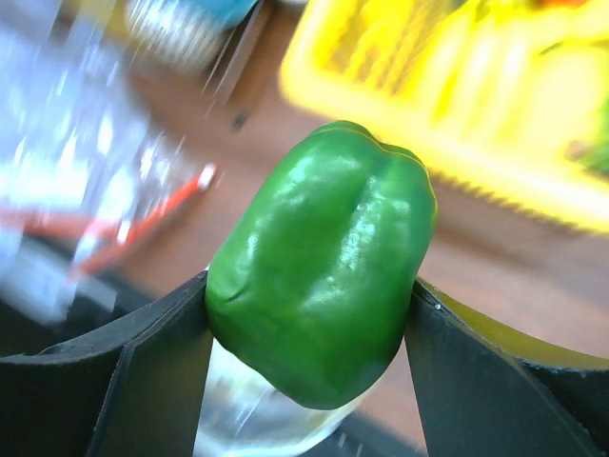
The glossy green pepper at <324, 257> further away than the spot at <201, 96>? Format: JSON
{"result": false}
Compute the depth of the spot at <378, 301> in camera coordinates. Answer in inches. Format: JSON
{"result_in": 4.5}
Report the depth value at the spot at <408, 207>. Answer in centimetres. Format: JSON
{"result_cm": 11.4}
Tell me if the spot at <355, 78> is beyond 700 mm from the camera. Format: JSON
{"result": false}
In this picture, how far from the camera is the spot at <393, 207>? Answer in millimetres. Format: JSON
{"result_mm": 113}
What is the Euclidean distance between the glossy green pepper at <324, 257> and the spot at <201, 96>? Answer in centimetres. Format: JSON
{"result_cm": 51.4}
